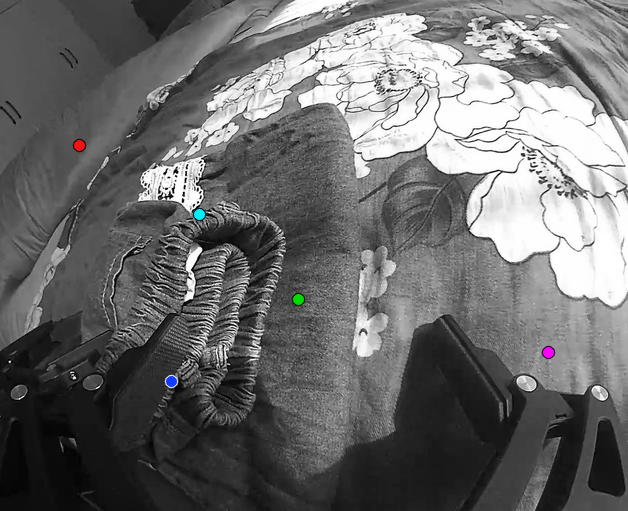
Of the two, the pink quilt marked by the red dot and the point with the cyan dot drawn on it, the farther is the pink quilt marked by the red dot.
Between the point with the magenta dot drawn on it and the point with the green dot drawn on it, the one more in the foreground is the point with the magenta dot drawn on it.
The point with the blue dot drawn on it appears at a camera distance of 0.095 meters.
